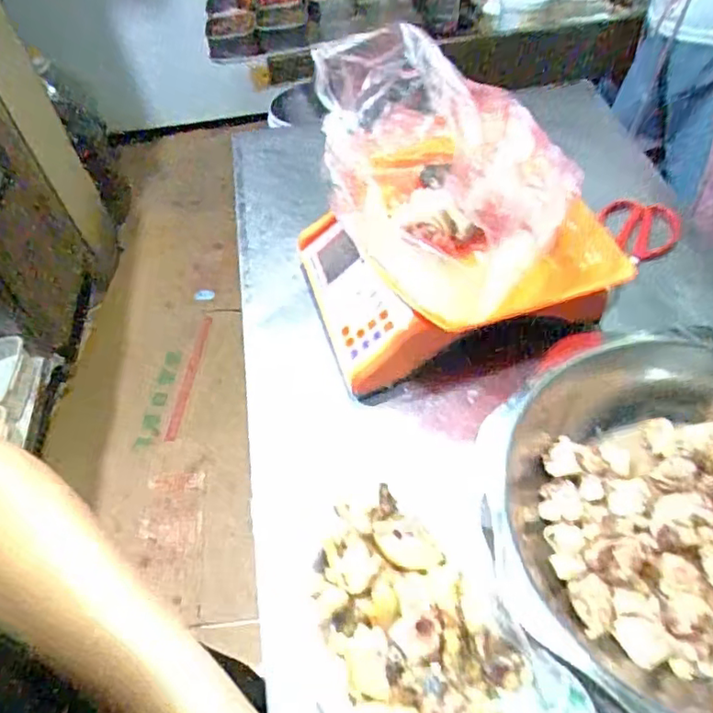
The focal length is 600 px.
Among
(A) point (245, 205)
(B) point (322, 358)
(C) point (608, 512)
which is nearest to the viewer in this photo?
(C) point (608, 512)

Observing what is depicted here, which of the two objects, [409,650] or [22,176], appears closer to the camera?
[409,650]

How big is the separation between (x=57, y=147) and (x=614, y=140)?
4.703 feet

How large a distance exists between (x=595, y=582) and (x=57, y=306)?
1590mm

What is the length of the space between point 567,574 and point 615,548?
0.148ft

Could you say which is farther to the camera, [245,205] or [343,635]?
[245,205]

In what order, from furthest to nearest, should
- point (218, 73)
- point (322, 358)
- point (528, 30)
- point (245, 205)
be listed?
point (218, 73) > point (528, 30) > point (245, 205) > point (322, 358)

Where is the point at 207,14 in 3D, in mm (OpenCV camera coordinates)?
(-359, -824, 1451)

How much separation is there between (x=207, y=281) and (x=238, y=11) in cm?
91.8

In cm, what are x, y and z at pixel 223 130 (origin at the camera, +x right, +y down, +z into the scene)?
(-54.8, -93.2, 249.1)

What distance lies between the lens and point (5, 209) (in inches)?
57.89

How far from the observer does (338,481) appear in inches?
27.90

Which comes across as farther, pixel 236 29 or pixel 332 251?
pixel 236 29

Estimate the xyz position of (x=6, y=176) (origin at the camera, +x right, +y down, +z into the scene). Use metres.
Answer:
(-0.832, -0.427, 1.434)

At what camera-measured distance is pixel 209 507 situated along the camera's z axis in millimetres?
1528

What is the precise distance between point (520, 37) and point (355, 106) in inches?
36.60

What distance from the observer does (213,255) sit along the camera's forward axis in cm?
211.2

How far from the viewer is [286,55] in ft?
4.598

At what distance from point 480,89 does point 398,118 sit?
4.02 inches

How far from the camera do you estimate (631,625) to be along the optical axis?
0.476 meters

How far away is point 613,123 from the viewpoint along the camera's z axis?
1.266m

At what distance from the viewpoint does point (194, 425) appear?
167.8cm

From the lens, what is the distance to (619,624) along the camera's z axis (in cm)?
47.9
